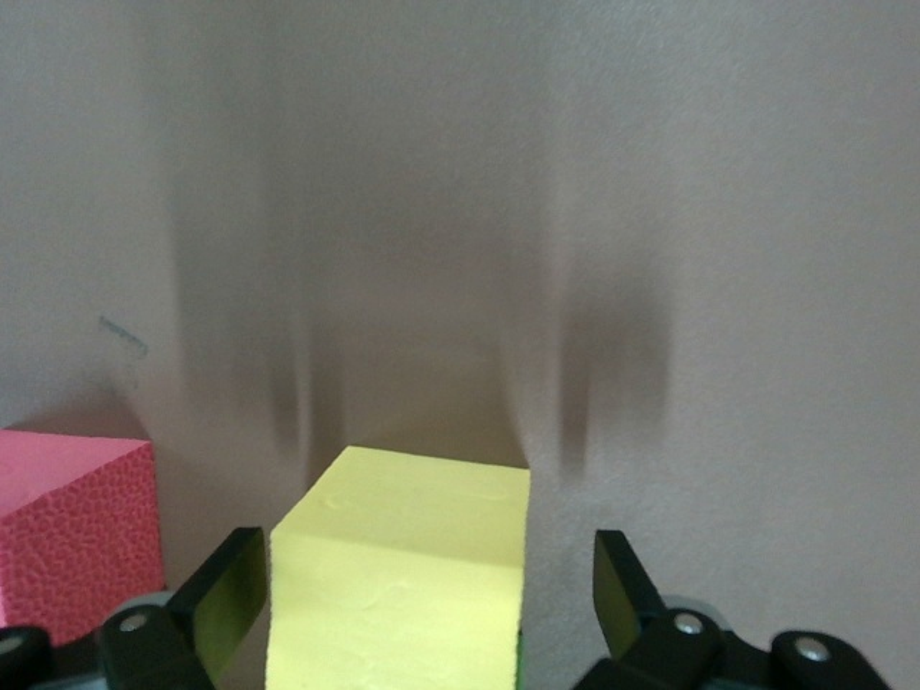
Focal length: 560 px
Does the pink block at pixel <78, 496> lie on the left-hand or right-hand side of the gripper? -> Left.
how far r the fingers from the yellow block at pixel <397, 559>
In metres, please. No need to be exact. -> About 0.04 m.
